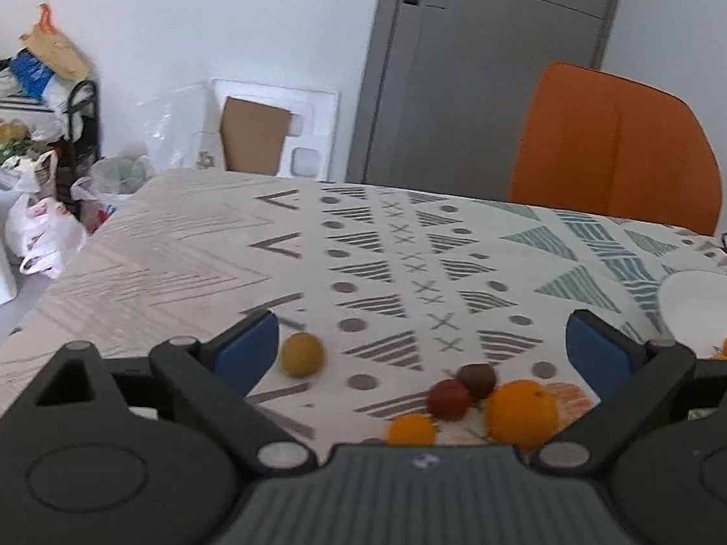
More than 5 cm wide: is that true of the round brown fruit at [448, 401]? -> no
